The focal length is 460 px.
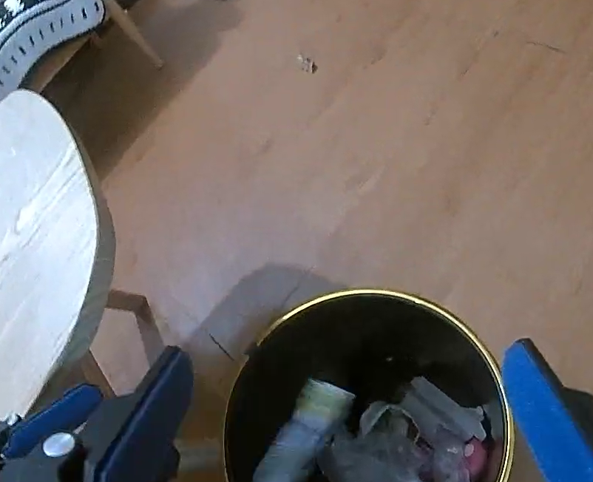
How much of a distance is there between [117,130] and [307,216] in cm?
73.3

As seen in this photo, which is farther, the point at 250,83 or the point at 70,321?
the point at 250,83

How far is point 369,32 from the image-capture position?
0.94m

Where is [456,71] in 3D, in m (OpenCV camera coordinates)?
(0.300, -0.326, 0.785)

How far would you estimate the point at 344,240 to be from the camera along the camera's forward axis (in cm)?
72.1

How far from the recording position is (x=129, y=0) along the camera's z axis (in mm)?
1700

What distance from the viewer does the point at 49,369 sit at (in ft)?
0.77

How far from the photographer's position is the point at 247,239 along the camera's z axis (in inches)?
31.77

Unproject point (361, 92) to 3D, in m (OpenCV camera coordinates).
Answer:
(0.126, -0.296, 0.859)

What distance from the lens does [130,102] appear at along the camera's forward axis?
1.24 m

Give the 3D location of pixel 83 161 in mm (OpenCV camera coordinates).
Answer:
(-170, -61, 327)

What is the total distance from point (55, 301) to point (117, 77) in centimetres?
134.1

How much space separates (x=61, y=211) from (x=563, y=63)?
833 mm

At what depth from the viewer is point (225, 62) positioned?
1.12 m

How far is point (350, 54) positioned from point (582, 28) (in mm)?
506

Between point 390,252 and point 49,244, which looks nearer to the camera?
point 49,244

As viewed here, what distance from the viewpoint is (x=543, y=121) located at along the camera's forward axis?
0.66m

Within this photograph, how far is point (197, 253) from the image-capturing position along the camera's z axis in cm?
84.6

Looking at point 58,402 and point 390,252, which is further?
point 390,252

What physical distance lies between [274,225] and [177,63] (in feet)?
2.40

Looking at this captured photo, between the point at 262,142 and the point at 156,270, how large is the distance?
33.5 centimetres

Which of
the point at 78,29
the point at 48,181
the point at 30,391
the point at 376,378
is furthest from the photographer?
the point at 78,29

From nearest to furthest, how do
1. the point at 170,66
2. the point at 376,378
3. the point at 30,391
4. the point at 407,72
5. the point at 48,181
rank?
the point at 30,391 → the point at 48,181 → the point at 376,378 → the point at 407,72 → the point at 170,66
